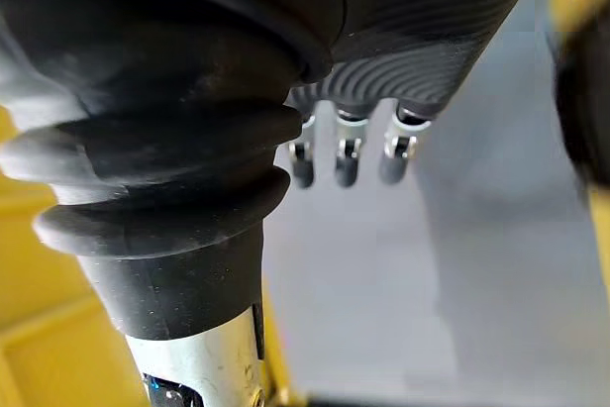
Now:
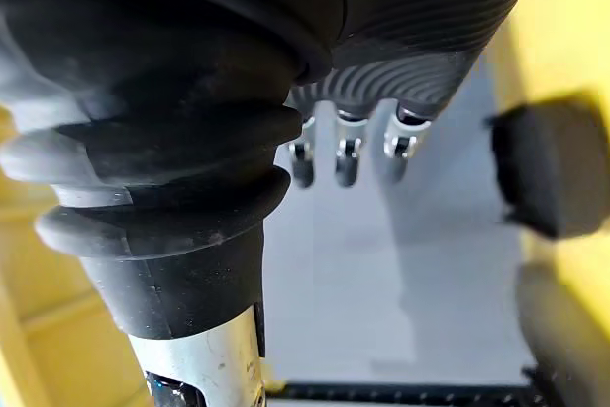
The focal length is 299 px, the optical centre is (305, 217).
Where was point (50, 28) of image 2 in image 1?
on the gripper
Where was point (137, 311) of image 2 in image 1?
on the gripper
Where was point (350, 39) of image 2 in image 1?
on the gripper
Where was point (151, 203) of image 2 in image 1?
on the gripper
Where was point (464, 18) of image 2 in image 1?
on the gripper
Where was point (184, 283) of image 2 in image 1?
on the gripper
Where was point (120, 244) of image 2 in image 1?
on the gripper
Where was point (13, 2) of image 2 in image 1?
on the gripper
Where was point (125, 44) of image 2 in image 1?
on the gripper
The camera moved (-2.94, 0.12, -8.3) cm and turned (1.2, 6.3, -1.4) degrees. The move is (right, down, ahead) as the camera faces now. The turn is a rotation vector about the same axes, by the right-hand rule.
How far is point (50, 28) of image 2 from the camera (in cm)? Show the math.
In image 1: it moves with the camera, so can't triangulate
Depth ≈ 3.9 cm
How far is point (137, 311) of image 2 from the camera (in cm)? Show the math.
In image 1: it moves with the camera, so can't triangulate
Depth ≈ 7.8 cm
